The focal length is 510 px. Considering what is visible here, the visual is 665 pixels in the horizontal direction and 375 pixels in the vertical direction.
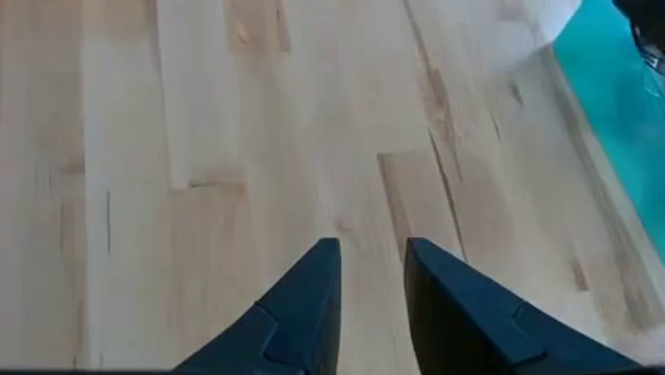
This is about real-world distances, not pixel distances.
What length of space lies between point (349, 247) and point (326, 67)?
0.129 metres

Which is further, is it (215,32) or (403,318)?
(215,32)

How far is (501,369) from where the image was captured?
2.54 inches

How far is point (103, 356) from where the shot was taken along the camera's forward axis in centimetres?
25.9

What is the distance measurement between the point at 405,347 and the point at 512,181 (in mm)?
144

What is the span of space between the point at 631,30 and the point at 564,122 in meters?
0.079

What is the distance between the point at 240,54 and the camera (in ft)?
1.129

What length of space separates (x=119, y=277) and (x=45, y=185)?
0.066 metres

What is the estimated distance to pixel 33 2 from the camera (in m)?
0.318

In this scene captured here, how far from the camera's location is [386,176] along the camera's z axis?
339 millimetres

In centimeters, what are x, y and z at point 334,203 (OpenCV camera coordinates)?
(0.1, 1.0, 32.3)

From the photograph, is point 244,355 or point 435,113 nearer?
point 244,355

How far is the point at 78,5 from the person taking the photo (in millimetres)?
325

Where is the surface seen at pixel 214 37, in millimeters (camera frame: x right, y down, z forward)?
(-79, -101, 343)

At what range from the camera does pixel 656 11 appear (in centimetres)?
29.7

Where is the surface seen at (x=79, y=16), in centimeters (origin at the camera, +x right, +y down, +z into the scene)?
(-16.0, -10.8, 32.3)

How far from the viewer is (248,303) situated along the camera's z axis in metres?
0.287

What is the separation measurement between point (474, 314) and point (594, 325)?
315 mm

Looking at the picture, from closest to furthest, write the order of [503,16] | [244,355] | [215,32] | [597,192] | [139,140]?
[244,355] → [139,140] → [215,32] → [597,192] → [503,16]

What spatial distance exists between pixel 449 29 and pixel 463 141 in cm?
9.9

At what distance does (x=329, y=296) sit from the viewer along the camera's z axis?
78mm

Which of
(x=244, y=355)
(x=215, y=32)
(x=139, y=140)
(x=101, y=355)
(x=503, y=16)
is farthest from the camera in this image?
(x=503, y=16)

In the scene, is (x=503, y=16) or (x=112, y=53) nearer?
(x=112, y=53)
